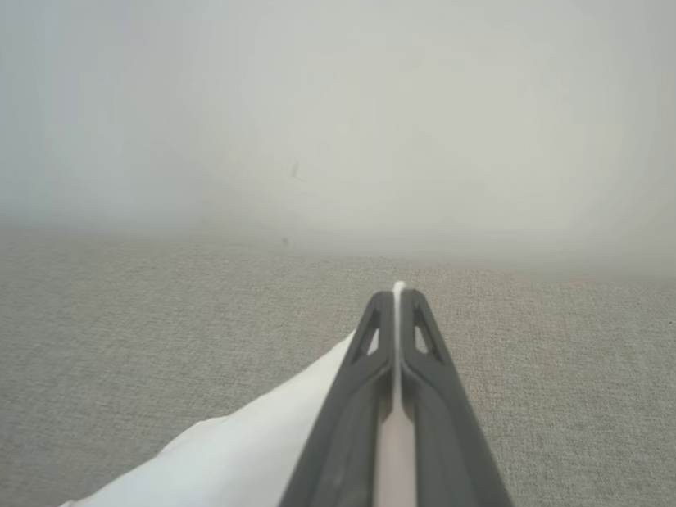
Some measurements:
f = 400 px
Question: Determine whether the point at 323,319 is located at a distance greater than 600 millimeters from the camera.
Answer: no

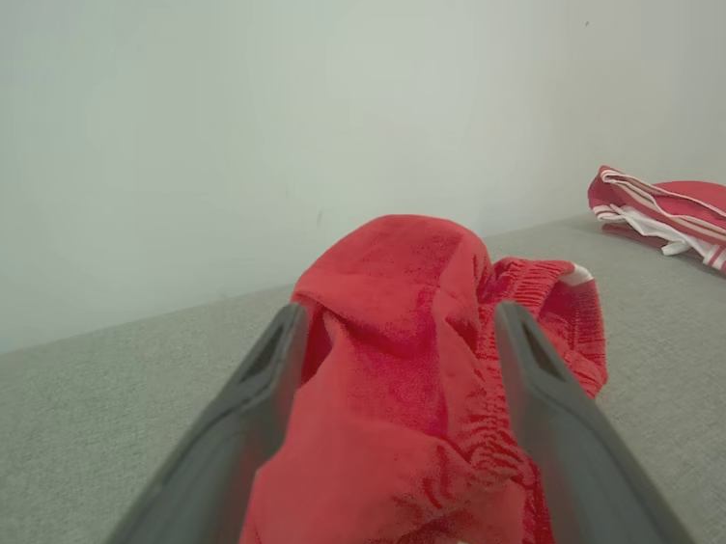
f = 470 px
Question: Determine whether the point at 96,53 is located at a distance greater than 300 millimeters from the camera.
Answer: yes

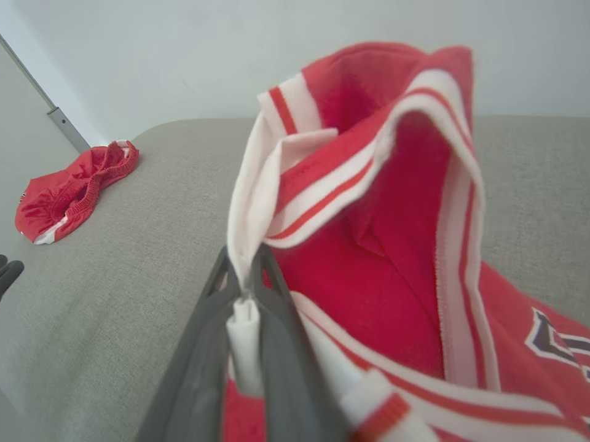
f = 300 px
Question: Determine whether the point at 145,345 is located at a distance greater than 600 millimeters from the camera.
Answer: no

